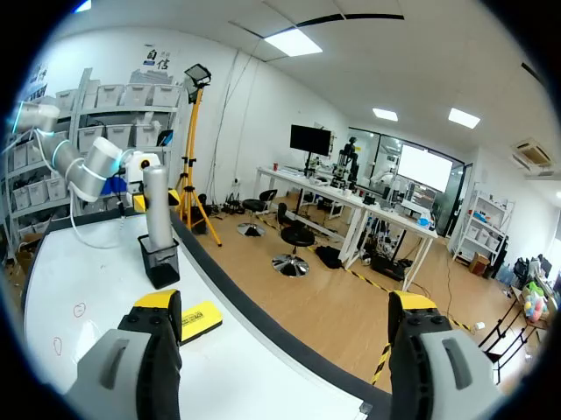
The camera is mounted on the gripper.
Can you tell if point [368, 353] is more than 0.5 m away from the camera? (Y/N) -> Y
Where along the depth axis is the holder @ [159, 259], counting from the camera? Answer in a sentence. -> The distance between the lens and the holder @ [159, 259] is 0.30 m.
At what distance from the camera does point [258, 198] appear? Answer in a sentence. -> The camera is separated from point [258, 198] by 2.91 m.
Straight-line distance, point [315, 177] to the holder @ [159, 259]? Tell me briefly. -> Straight-line distance, point [315, 177] to the holder @ [159, 259]: 2.21 m.
